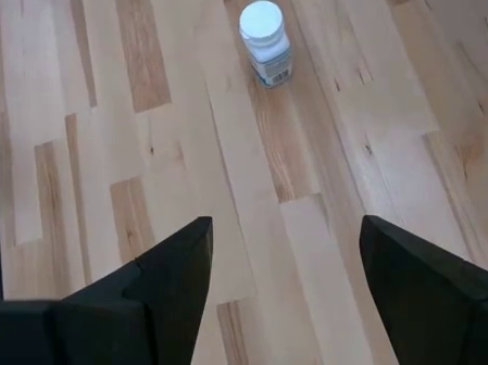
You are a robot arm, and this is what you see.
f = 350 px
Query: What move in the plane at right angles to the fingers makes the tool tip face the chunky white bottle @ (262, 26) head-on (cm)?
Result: 0 left, 7 up
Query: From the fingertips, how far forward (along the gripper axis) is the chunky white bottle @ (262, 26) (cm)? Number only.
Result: 25
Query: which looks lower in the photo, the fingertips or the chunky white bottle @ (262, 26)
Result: the fingertips
